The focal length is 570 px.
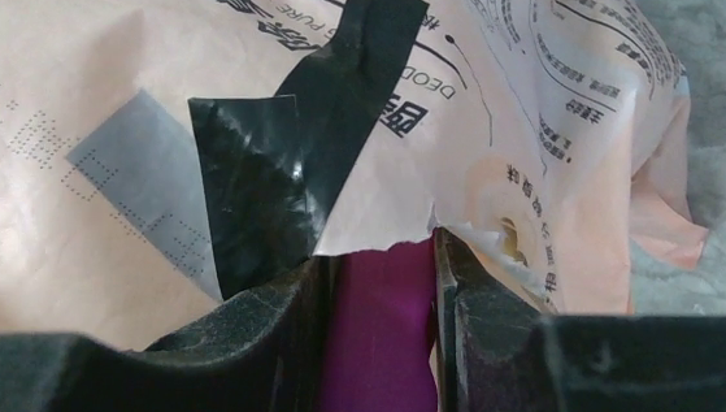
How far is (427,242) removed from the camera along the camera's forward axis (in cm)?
12.2

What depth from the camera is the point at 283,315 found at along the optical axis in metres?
0.090

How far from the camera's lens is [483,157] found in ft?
0.410

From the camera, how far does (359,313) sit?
0.358 feet

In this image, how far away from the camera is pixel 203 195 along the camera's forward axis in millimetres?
114

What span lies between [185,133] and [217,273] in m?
0.028

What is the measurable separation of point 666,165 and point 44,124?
0.695 feet

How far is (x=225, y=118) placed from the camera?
11.2cm

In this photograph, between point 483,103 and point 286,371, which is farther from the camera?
point 483,103

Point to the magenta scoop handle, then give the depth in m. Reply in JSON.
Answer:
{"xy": [379, 378], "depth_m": 0.101}

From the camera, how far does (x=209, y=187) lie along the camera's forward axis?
0.114 metres

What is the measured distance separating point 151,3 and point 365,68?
0.045 metres

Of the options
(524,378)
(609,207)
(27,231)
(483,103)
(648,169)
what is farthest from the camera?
(648,169)

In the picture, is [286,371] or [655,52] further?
[655,52]

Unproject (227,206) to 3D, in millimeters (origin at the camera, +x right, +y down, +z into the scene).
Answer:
(-26, 0, 114)

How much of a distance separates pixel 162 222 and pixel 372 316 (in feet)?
0.145

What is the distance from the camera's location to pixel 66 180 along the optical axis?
0.356ft

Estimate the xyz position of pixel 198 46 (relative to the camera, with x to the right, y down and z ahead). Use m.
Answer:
(-0.033, -0.032, 0.114)
